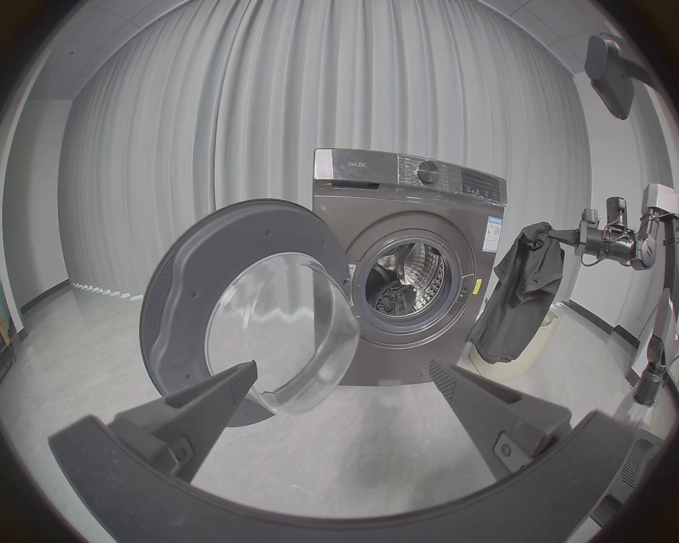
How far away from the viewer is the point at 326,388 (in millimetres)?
342

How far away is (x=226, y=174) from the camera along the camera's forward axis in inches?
33.90

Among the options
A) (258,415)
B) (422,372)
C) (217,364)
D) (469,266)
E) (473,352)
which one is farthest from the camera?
(473,352)

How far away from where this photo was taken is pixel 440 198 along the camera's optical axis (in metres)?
0.44

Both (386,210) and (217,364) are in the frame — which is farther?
(386,210)

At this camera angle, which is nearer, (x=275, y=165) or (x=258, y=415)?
(x=258, y=415)

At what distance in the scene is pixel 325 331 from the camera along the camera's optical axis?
0.43 m

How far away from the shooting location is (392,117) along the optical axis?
784 mm

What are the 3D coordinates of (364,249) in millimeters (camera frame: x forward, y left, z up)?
(508, -71, 59)

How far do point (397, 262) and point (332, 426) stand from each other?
27.97 inches

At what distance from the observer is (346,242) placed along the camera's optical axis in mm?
496

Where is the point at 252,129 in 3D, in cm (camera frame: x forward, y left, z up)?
(79.0, 47.3, 76.9)

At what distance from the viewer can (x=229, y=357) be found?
22.9cm

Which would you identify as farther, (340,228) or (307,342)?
(340,228)

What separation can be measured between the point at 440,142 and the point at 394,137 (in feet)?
1.09

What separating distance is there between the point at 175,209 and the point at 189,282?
1.21 metres

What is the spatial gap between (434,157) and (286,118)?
2.747ft

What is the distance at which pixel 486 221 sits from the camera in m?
0.46

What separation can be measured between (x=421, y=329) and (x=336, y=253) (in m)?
0.42

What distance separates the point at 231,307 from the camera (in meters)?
0.23

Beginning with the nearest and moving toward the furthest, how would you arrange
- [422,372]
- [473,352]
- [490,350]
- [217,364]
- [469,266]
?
1. [217,364]
2. [490,350]
3. [469,266]
4. [422,372]
5. [473,352]

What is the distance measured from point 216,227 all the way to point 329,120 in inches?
38.44

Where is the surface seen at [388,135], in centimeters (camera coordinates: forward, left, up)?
(83.2, -26.5, 72.9)
